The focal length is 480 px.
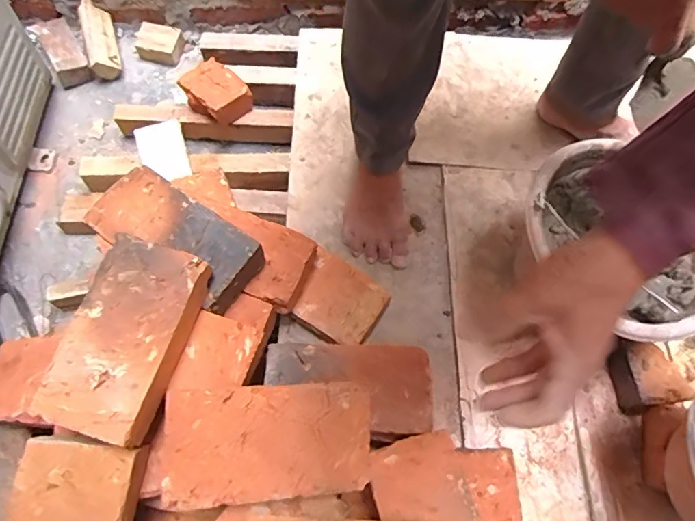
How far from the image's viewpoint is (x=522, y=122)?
84.2 centimetres

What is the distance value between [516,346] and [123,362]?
1.557 feet

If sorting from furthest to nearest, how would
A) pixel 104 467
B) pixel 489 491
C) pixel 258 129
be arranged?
pixel 258 129 → pixel 489 491 → pixel 104 467

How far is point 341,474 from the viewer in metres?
0.464

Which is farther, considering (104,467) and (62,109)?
(62,109)

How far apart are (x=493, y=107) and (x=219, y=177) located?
1.609ft

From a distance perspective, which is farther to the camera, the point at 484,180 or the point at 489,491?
the point at 484,180

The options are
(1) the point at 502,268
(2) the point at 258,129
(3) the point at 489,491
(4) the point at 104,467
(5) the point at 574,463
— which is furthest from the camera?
(2) the point at 258,129

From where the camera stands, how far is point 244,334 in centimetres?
51.6

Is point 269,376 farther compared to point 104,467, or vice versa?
point 269,376

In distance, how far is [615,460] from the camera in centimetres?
61.4

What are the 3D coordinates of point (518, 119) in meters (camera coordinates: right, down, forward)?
(0.299, -0.246, 0.845)

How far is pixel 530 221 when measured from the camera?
1.800 ft

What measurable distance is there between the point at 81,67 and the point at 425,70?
64.2 cm

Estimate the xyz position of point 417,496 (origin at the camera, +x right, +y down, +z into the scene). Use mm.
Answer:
(72, 243, 499)

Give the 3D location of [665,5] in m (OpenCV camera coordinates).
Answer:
(0.248, -0.199, 0.377)

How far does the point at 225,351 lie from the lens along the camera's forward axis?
20.07 inches

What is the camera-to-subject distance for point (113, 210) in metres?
0.555

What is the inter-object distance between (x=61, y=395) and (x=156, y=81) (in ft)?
2.212

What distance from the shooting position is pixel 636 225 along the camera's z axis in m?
0.290

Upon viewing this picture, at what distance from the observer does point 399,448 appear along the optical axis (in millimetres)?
511

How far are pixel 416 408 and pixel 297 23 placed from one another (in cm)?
78.5

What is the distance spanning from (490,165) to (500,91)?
178 millimetres
